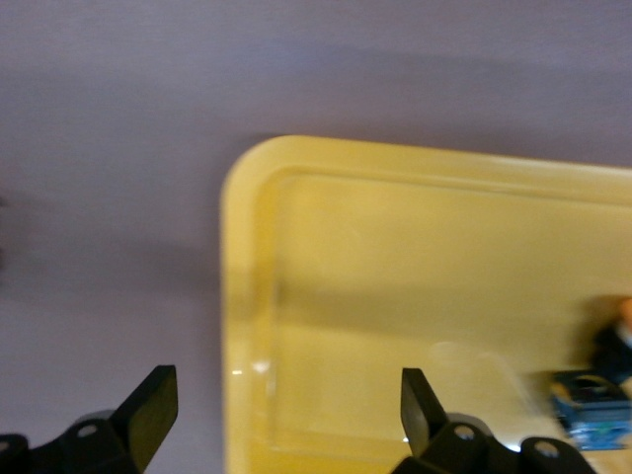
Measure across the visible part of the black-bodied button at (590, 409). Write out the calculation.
Real size: about 4.8 cm
Endpoints: (590, 370), (590, 450)
Size in pixels = 450 - 370 = 80 px
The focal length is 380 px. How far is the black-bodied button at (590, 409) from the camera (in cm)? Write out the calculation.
Depth = focal length * real size / size in pixels = 380 * 4.8 / 80 = 22.8 cm
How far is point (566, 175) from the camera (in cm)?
17.5
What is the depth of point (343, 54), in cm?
18.5
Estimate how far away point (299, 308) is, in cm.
24.1
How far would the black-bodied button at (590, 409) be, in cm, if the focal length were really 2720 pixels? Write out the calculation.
Depth = focal length * real size / size in pixels = 2720 * 4.8 / 80 = 163.2 cm
